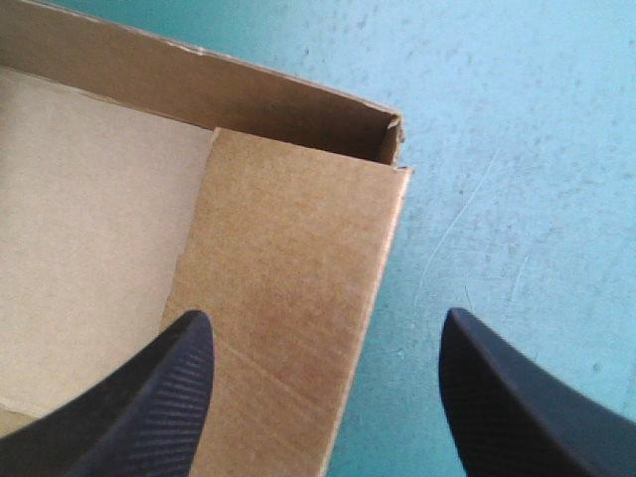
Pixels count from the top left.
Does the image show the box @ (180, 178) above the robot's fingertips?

Yes.

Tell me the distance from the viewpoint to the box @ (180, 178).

11 in.

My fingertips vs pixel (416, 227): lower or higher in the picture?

Lower.

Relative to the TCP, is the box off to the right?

No.

